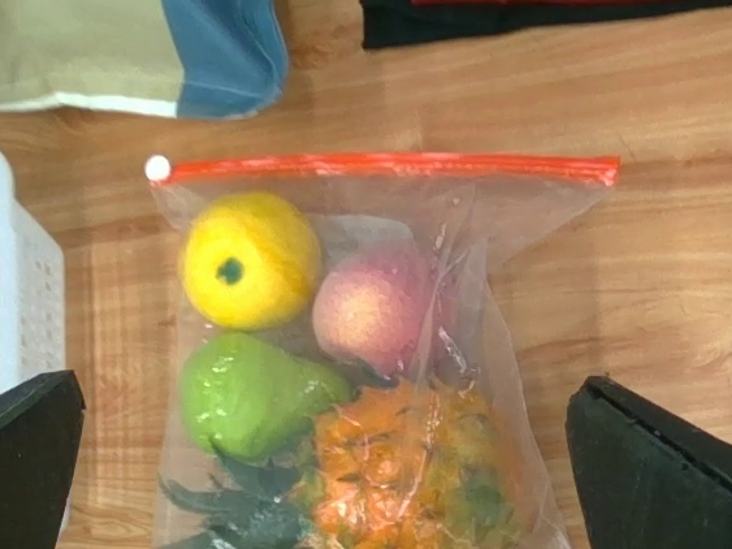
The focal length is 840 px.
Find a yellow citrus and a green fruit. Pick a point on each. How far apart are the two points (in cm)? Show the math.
Yellow citrus: at (250, 258), depth ≈ 43.2 cm
Green fruit: at (252, 397), depth ≈ 42.1 cm
Offset across the image ≈ 7.0 cm
Depth offset = 43.2 − 42.1 = 1.1 cm
Straight-line distance = √(offset across the image² + depth offset²) = √(7.0² + 1.1²) = 7.1 cm
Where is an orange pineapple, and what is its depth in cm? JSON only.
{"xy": [407, 495], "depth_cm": 36.5}
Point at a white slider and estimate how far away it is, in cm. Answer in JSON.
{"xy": [157, 169], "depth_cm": 50.0}
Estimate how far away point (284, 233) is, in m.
0.44
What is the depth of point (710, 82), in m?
0.44
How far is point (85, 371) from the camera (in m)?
0.55
